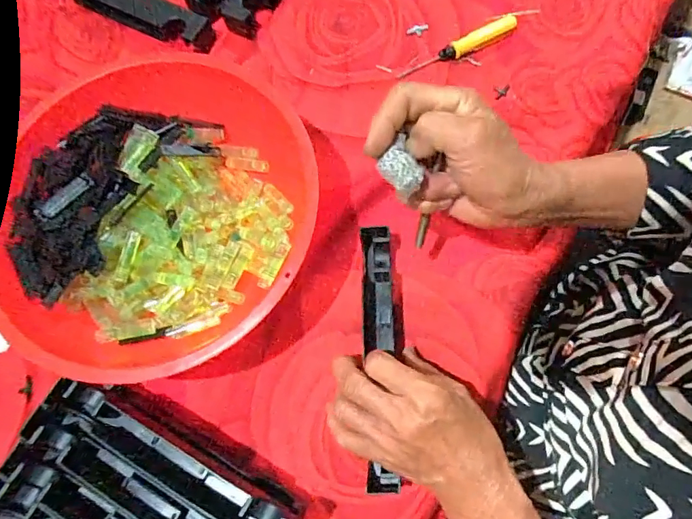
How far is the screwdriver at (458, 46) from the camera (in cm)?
44.5
